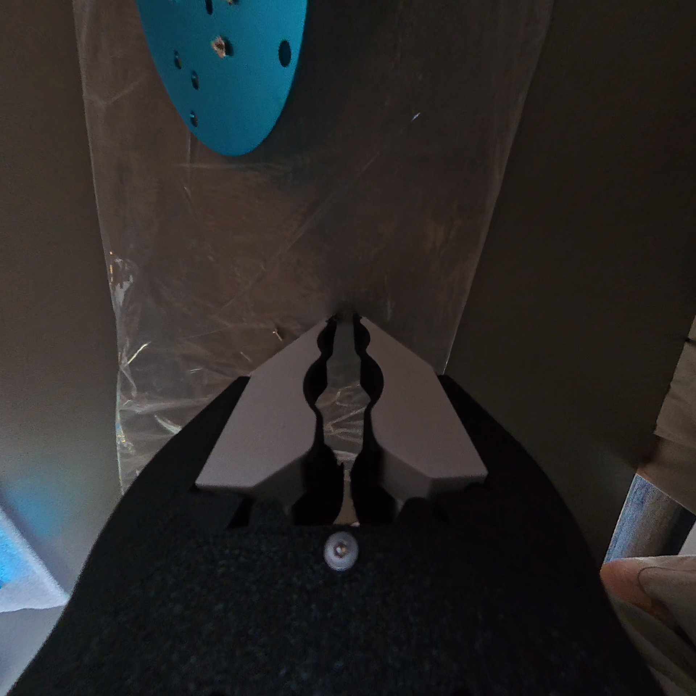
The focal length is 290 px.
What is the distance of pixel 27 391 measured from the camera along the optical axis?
6.39 inches

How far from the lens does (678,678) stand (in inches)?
6.79

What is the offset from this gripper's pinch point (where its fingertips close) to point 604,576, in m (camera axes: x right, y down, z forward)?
(0.215, 0.206, 0.092)

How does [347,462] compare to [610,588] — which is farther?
[610,588]

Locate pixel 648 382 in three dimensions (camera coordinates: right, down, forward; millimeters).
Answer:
(185, 21, 180)

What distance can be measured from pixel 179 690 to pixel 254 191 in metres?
0.15

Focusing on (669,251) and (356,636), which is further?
(669,251)

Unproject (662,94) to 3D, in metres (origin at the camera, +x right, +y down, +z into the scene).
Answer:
(0.134, -0.108, 0.125)

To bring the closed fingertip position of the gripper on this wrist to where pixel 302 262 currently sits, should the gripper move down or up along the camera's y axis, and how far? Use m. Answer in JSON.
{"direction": "up", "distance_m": 0.027}

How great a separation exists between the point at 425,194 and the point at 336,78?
0.191ft

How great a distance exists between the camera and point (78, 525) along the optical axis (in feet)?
0.66

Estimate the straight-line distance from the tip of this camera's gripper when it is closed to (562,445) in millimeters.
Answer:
170

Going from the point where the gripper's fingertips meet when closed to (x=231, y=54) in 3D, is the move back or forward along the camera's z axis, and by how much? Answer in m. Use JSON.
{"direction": "back", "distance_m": 0.074}

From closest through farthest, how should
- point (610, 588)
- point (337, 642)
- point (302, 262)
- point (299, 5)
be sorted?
point (337, 642)
point (299, 5)
point (302, 262)
point (610, 588)

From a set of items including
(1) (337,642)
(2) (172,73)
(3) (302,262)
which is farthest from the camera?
(3) (302,262)

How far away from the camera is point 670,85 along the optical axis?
12.4cm

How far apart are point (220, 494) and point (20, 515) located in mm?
247

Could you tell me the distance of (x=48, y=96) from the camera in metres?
0.12

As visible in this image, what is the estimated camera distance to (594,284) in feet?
0.51

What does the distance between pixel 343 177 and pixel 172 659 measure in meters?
0.15

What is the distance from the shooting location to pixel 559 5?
11.2cm

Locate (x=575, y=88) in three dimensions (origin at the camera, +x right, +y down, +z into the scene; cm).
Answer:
(9.6, -10.9, 12.3)

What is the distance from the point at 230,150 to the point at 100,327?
0.12 metres

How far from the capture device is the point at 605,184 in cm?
13.7

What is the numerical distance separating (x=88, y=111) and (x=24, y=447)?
7.43 inches

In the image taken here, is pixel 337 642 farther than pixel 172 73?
No

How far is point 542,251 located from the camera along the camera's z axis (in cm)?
14.7
